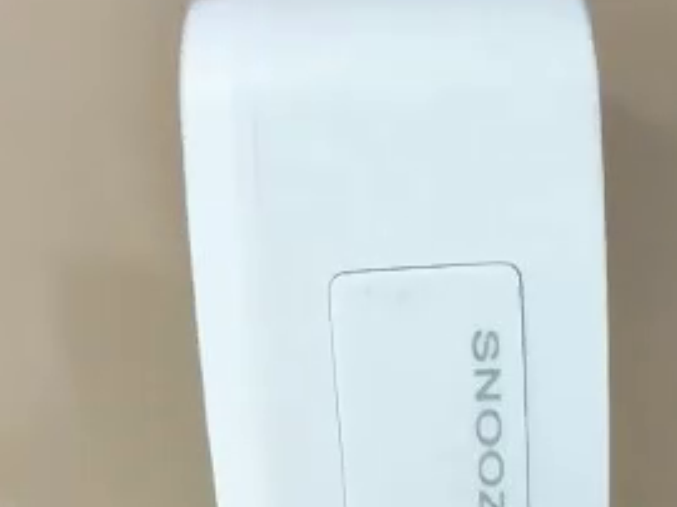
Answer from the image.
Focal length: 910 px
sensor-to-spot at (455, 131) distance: 10 centimetres
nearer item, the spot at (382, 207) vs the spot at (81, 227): the spot at (382, 207)
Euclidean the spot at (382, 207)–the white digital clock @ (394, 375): 2 centimetres
